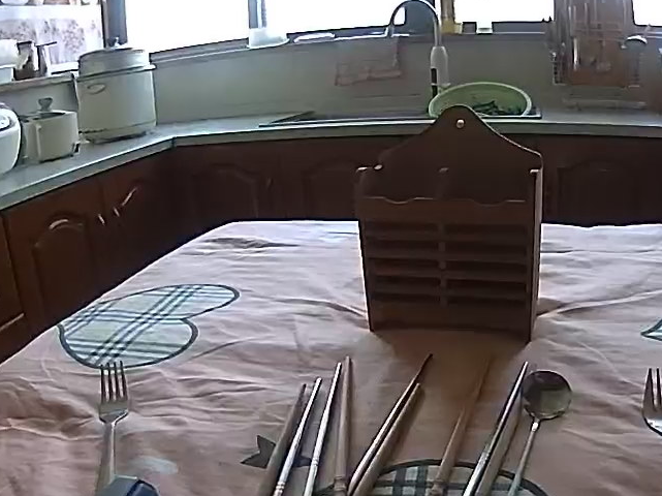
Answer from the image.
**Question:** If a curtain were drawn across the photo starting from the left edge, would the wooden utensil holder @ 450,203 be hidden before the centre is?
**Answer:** no

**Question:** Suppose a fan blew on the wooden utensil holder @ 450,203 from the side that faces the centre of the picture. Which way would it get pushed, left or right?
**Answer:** right

